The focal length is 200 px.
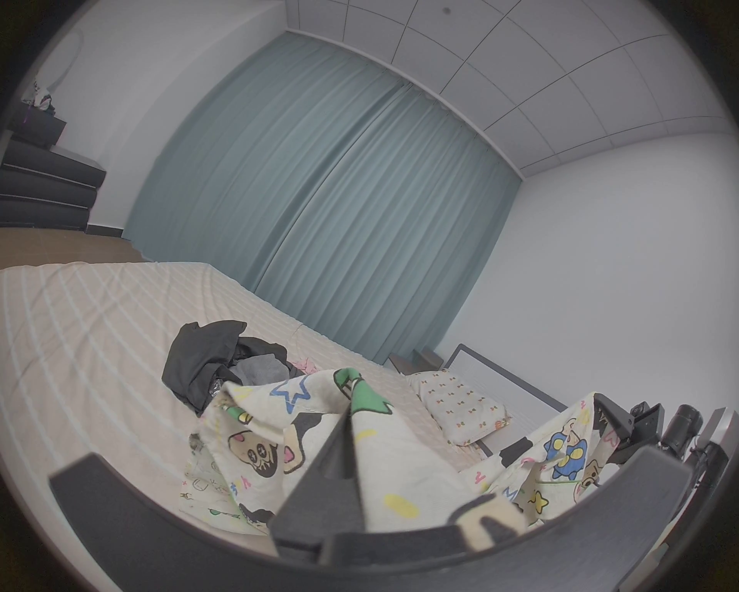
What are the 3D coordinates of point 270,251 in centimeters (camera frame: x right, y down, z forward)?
(-77.6, -35.0, 146.3)

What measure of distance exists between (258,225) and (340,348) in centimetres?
114.6

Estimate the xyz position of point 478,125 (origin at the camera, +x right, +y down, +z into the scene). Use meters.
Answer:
(1.166, -1.807, 1.548)

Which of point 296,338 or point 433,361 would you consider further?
point 433,361

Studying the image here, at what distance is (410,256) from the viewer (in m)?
1.684

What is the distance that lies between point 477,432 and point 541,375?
0.480m

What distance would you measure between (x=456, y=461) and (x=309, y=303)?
4.648 feet

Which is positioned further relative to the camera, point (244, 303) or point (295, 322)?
point (295, 322)

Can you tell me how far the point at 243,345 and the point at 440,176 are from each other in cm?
196.4

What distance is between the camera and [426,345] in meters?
1.862

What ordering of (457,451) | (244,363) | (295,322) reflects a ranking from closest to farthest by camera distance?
(244,363) → (457,451) → (295,322)

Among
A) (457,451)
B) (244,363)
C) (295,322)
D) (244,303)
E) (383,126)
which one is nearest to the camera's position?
(244,363)

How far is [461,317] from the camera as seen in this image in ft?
5.804

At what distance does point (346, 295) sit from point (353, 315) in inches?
7.17

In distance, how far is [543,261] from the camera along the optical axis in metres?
1.185

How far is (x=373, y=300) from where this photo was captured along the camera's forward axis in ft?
5.510

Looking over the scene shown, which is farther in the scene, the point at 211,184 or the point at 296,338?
the point at 211,184

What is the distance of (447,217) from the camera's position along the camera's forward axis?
5.563 ft

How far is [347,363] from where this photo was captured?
3.603 ft

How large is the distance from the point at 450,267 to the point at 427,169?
3.086 ft

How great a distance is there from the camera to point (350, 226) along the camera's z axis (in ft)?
5.113

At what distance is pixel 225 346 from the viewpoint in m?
0.421

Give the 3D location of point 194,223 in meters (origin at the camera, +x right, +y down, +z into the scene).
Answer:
(-1.479, -0.608, 1.300)
